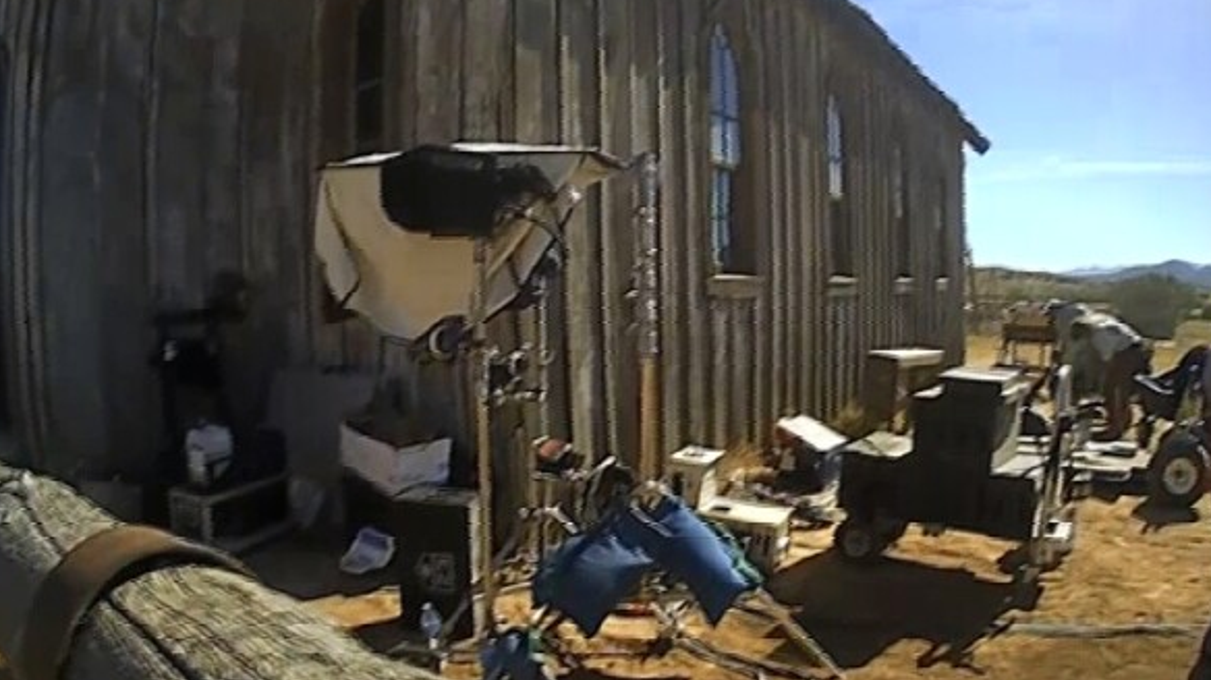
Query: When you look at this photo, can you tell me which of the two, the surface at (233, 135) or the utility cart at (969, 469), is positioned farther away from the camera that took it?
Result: utility cart at (969, 469)
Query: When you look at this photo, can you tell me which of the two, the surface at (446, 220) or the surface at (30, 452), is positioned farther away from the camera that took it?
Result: surface at (446, 220)
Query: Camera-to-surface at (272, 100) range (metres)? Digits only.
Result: 2.11
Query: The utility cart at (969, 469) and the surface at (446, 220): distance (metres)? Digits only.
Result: 3.09
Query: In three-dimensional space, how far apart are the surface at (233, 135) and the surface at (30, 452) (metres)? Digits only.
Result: 0.62
